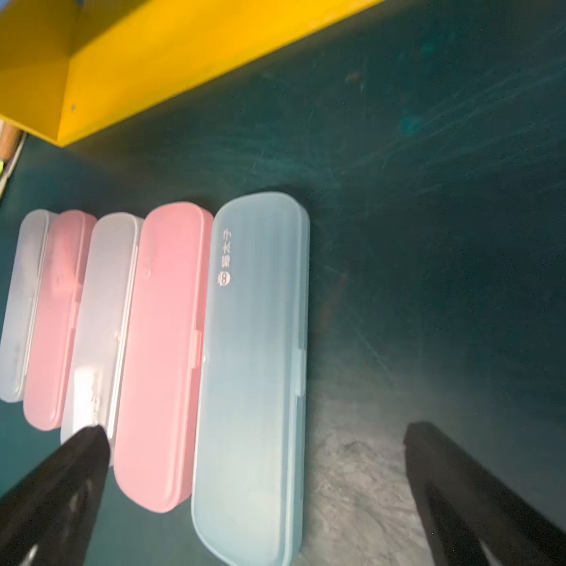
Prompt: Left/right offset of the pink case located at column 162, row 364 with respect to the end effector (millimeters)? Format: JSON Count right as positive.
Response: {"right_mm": -76}

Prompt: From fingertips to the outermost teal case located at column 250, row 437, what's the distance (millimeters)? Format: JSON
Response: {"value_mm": 120}

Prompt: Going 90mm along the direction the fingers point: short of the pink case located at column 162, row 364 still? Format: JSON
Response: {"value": true}

